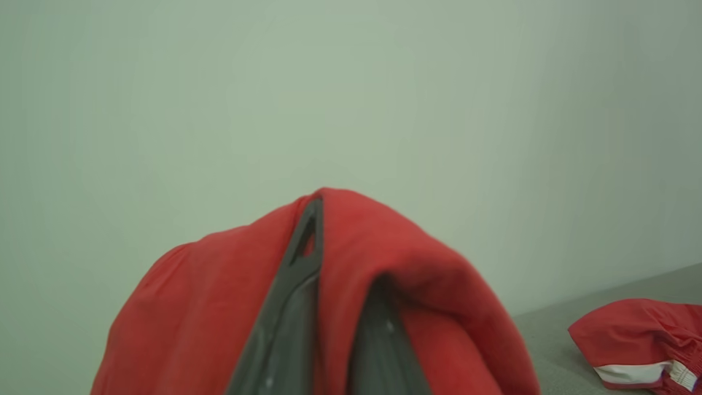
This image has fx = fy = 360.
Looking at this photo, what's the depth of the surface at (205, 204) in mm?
527
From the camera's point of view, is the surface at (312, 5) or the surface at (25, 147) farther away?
surface at (312, 5)
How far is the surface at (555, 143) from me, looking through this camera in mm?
780
